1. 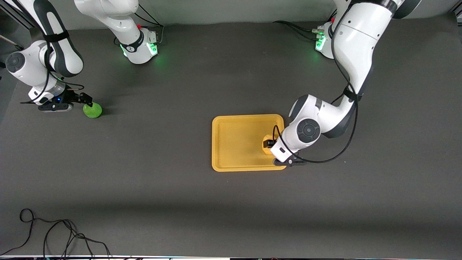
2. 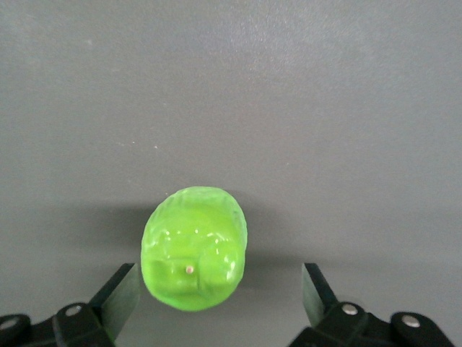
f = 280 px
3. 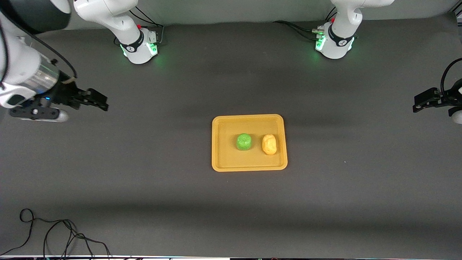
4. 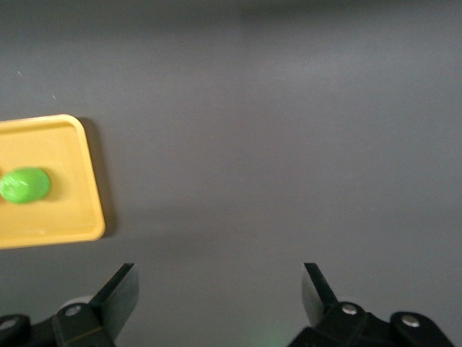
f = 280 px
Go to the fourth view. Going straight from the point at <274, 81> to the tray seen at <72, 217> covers 0.518 meters.
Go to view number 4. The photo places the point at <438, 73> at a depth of 0.524 meters.
